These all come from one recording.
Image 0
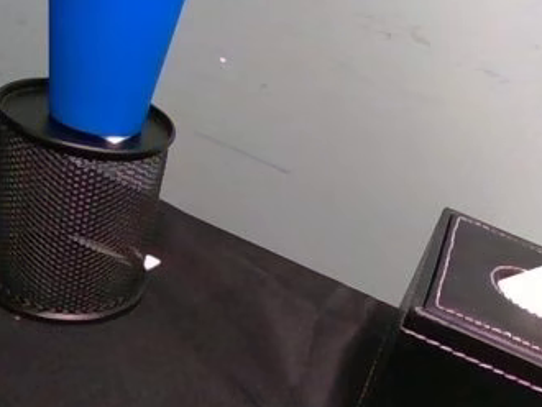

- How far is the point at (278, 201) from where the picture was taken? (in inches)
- 29.2 in
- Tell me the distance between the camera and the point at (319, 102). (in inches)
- 27.1 in
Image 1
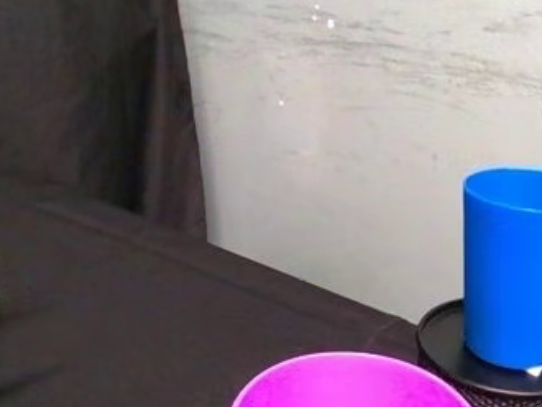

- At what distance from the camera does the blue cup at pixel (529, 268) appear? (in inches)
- 10.6 in
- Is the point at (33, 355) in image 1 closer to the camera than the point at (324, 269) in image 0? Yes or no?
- Yes
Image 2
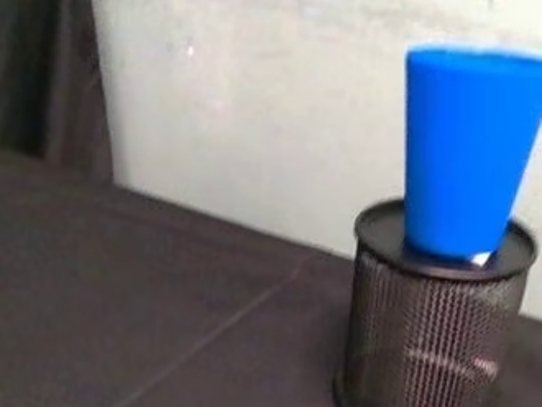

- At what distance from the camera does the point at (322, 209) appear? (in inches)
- 32.6 in
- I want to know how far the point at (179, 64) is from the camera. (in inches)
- 35.5 in
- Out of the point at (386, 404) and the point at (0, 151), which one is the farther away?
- The point at (0, 151)
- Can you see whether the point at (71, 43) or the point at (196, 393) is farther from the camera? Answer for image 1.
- The point at (71, 43)
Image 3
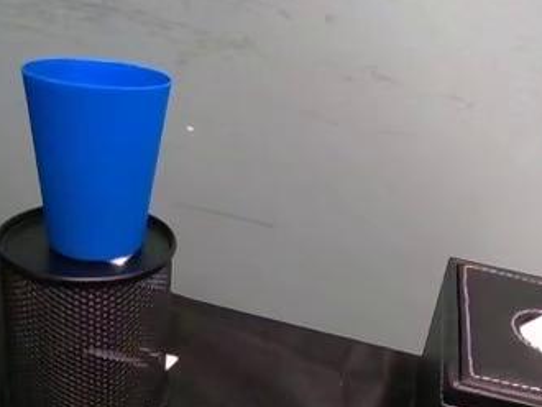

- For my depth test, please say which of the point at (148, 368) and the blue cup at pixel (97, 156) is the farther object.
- The point at (148, 368)
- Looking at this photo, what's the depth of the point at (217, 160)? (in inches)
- 28.3 in
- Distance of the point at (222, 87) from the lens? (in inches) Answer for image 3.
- 27.1 in
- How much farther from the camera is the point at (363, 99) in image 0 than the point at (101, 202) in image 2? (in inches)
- 4.1 in
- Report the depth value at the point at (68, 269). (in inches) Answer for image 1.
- 23.7 in
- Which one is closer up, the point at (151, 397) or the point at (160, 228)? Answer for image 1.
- The point at (151, 397)
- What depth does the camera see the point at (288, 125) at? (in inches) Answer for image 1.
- 36.3 in
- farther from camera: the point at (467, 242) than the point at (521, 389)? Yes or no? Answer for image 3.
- Yes
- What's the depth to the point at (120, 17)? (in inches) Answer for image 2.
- 37.1 in
